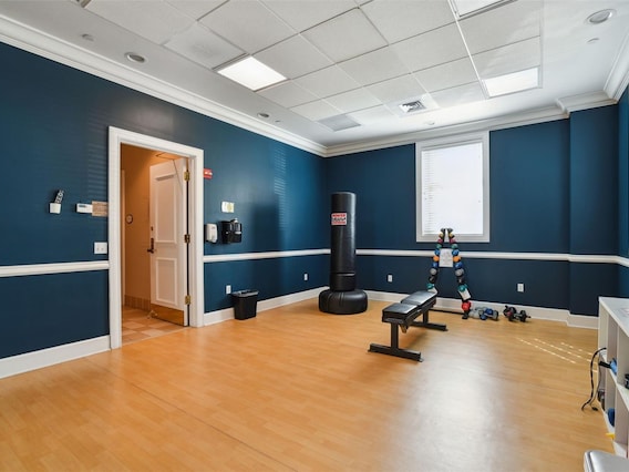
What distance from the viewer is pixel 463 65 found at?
3348mm

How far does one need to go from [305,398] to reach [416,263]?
3.87m

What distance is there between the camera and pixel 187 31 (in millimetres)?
2904

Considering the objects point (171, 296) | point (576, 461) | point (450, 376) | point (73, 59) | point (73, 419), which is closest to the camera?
point (576, 461)

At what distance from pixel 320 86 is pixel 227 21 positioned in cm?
142

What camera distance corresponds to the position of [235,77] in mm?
3737

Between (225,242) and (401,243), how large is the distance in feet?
10.3

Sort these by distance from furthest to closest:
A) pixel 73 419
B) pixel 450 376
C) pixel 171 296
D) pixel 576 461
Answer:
pixel 171 296
pixel 450 376
pixel 73 419
pixel 576 461

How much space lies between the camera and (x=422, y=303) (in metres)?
3.61

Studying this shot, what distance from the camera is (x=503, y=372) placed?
2780 mm

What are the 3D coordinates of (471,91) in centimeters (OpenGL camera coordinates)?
(199, 183, -395)

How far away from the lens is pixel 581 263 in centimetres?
414

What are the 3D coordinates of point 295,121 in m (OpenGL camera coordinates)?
(-0.30, 1.85, -5.15)

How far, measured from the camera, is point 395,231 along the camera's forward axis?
234 inches

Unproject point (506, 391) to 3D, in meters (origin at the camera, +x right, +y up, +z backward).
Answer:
(1.51, -1.22, -2.44)

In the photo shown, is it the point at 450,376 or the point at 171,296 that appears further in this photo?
the point at 171,296

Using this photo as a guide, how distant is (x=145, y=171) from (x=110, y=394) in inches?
149

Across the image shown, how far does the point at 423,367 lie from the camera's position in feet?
9.67

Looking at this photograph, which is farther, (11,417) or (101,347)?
(101,347)

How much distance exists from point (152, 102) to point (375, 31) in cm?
272

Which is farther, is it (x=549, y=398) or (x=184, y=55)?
(x=184, y=55)

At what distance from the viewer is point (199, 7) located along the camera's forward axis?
2595 mm

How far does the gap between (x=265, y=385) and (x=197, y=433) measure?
0.72 meters
